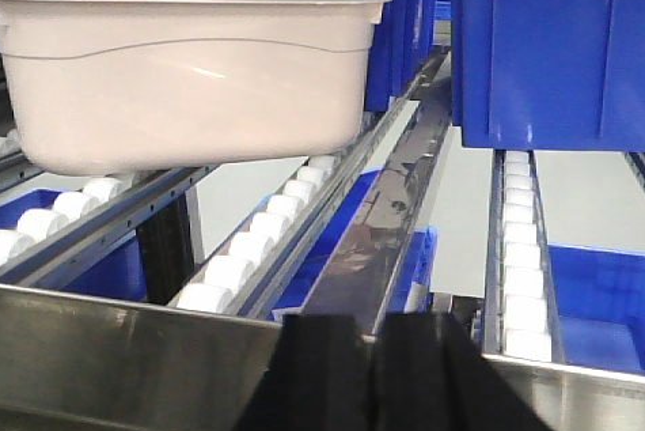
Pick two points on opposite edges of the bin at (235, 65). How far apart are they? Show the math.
Physical size ≈ 27.1 cm
Edges: (4, 69), (367, 64)
Size in pixels = √((367 - 4)² + (69 - 64)²) = 363 px
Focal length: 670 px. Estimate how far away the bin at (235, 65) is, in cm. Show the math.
Depth = focal length · physical size / size in pixels = 670 · 27.1 / 363 = 50.0 cm
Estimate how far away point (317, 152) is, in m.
0.57
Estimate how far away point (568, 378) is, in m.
0.27
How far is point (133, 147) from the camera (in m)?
0.50
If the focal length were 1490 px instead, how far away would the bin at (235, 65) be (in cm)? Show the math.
Depth = focal length · physical size / size in pixels = 1490 · 27.1 / 363 = 111.2 cm
